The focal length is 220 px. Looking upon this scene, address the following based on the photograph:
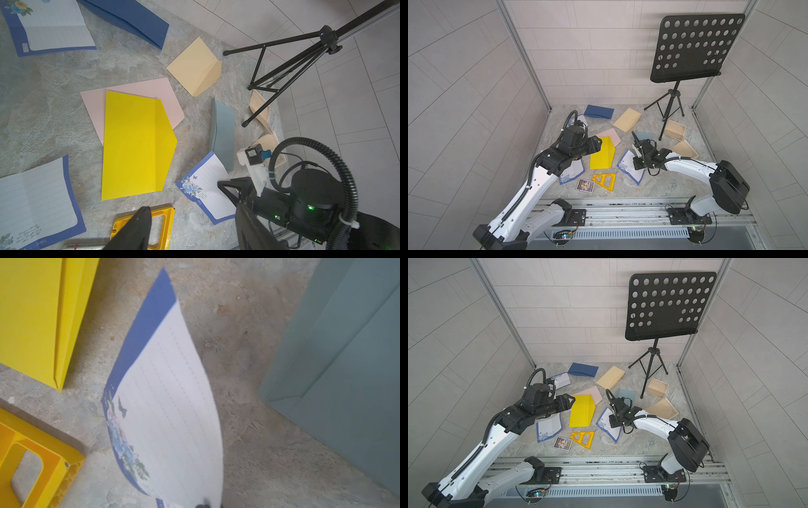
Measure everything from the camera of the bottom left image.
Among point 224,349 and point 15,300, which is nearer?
point 224,349

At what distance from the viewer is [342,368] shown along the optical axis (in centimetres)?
12.9

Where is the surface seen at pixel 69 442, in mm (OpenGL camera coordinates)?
(-111, -47, -188)

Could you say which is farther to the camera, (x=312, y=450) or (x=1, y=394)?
(x=1, y=394)

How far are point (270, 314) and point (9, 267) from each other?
23.4 centimetres

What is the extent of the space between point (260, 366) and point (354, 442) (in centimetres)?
7.0

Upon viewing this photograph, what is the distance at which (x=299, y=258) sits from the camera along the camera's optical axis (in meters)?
0.138

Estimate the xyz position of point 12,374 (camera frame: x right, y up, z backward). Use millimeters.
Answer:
(-173, 7, -207)

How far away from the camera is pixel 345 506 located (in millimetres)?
128

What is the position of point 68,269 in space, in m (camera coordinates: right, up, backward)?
(-0.109, 0.087, -0.186)

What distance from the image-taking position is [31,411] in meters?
0.201

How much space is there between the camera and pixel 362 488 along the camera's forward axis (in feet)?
0.411

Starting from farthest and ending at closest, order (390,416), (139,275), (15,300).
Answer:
(15,300) → (139,275) → (390,416)

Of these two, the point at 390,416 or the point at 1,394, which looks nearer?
the point at 390,416

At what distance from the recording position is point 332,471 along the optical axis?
0.426 feet

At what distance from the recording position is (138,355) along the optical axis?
10.0 centimetres

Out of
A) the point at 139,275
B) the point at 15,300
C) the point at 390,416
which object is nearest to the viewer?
the point at 390,416

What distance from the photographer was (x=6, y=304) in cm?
20.5

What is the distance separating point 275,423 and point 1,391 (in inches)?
9.74

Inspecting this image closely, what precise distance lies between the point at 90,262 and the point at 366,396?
20.7 cm

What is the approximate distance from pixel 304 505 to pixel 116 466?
13.9 centimetres

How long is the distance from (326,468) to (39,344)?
0.241 meters

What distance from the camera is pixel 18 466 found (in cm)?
20.5
